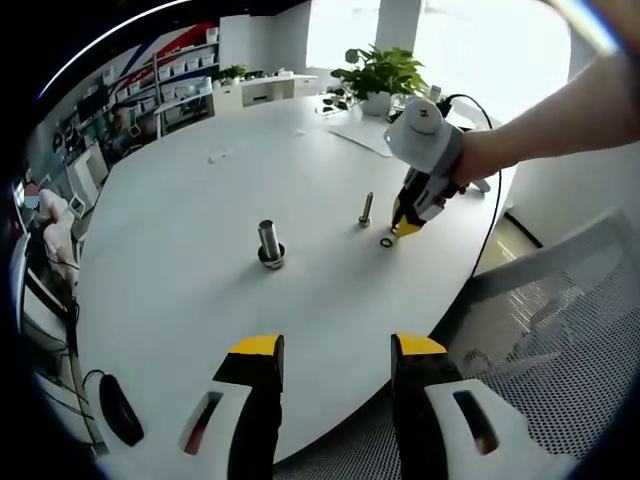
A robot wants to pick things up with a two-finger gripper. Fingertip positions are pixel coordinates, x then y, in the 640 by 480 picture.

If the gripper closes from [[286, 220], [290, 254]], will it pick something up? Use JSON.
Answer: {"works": false, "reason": "slips"}

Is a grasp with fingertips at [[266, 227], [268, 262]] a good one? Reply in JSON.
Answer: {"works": true}

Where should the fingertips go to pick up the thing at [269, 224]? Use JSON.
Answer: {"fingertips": [[253, 247], [285, 239]]}

